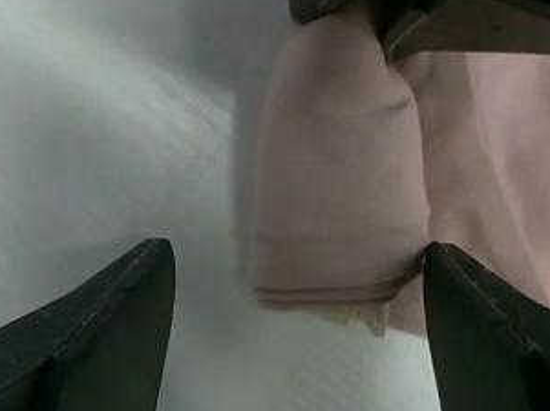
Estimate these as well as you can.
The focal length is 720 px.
Which of the point at (x=483, y=340) and the point at (x=518, y=260) is the camera farther from? Answer in a sentence.
Looking at the point at (x=483, y=340) and the point at (x=518, y=260), the one further back is the point at (x=518, y=260).
From this vantage point, how far off is the point at (x=74, y=183)? Answer in a sentence.
Seen from the camera, the point at (x=74, y=183) lies at a depth of 0.154 m.
Compare the point at (x=412, y=410) with the point at (x=326, y=126): which one is closer to the camera? Answer in a sentence.
For the point at (x=412, y=410) versus the point at (x=326, y=126), closer to the camera is the point at (x=326, y=126).
Estimate the camera's range to the point at (x=516, y=304). Answer in a sentence.
Along the camera's viewing axis, the point at (x=516, y=304) is 0.102 m out.
What's the depth of the point at (x=360, y=170) in this frame? Answer in a sentence.
The estimated depth of the point at (x=360, y=170) from the camera is 0.141 m.
What's the 3D distance the point at (x=74, y=183) to the point at (x=360, y=170)? Answer in a sentence.
The straight-line distance between the point at (x=74, y=183) and the point at (x=360, y=170) is 0.061 m.
